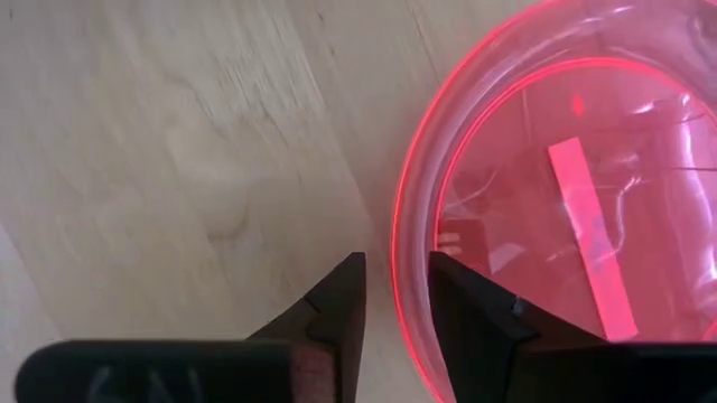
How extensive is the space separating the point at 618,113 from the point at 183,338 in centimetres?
15.9

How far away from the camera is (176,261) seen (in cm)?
10.4

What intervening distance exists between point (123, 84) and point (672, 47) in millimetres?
177

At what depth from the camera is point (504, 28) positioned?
115 mm

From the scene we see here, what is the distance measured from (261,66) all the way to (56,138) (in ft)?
0.195

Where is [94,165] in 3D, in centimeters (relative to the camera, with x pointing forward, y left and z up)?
(10.0, 7.4, 1.1)

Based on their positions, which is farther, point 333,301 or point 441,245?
point 441,245

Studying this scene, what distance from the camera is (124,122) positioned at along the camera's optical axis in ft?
0.330

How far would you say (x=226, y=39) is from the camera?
10.3 cm

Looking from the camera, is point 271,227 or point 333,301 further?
point 271,227

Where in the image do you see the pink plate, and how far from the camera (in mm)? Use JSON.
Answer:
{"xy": [560, 213], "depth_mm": 122}

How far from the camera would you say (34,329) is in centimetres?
9.9

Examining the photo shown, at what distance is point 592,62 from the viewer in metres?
0.121

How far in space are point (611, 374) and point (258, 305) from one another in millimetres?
92

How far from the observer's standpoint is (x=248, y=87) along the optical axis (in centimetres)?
10.5

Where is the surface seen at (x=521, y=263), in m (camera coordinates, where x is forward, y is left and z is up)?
(0.121, -0.054, -0.020)

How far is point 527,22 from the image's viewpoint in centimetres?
11.6

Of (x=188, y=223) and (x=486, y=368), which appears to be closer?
(x=486, y=368)
